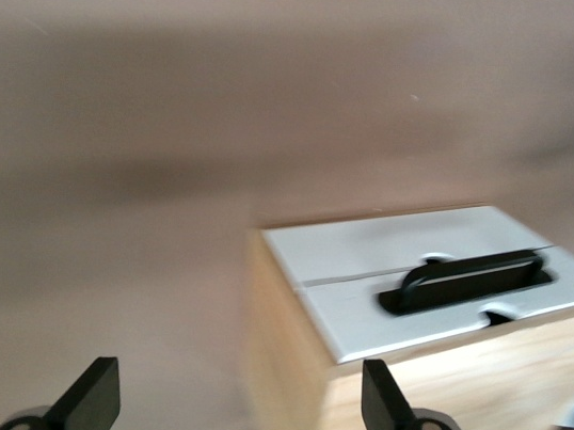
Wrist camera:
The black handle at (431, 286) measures 4 cm across.
